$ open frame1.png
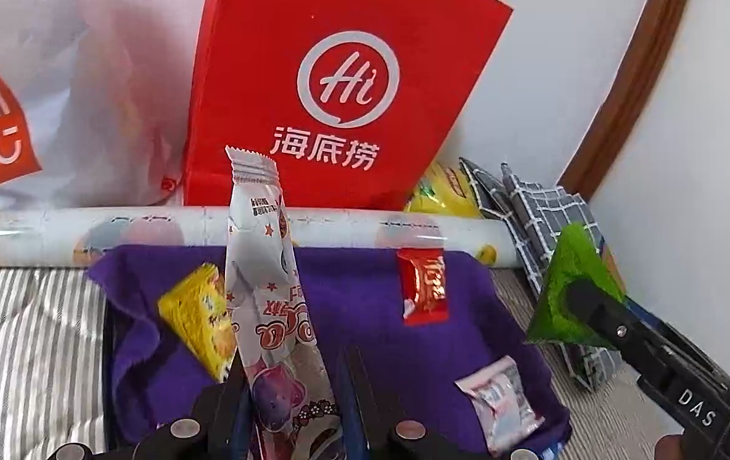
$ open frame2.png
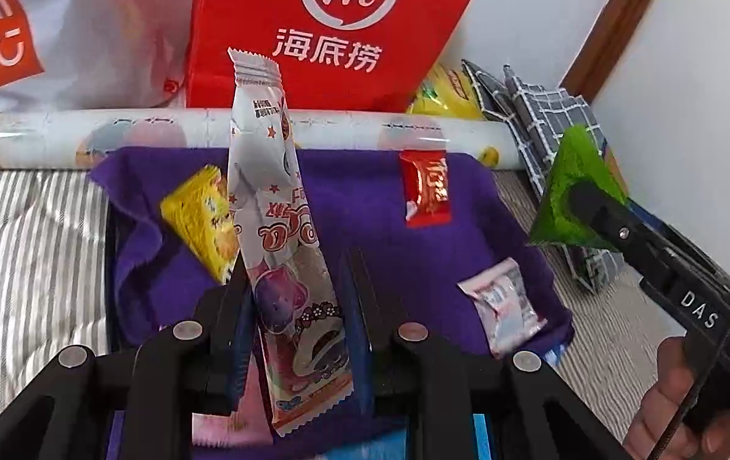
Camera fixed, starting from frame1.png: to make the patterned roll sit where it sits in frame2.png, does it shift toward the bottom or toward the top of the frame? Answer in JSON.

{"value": "toward the top"}

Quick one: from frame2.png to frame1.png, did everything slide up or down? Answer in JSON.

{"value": "down"}

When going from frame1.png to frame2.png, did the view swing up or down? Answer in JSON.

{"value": "down"}

